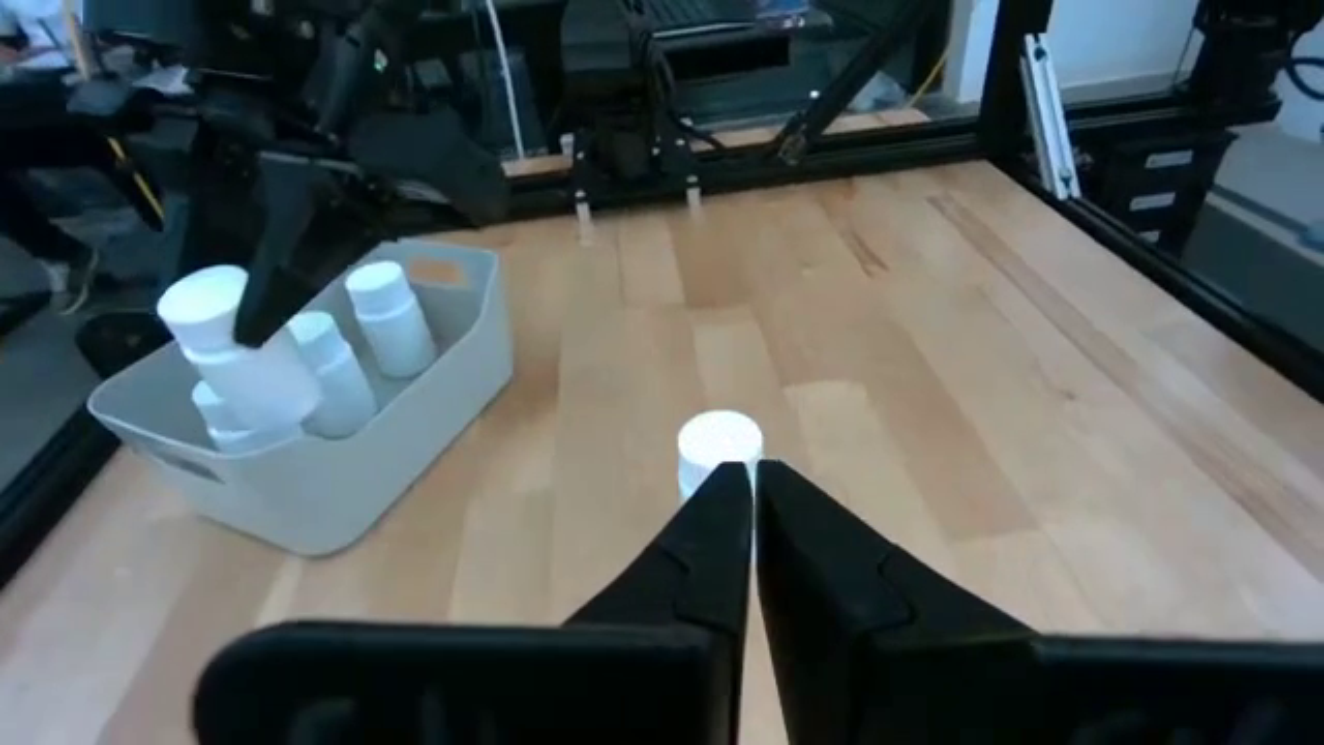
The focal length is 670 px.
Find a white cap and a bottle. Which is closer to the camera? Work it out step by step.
White cap: at (199, 301), depth ≈ 27.6 cm
Bottle: at (383, 299), depth ≈ 41.9 cm
Comparison: 27.6 < 41.9
Closer: white cap
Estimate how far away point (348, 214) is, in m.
0.288
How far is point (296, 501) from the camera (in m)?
0.314
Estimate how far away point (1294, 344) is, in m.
0.386
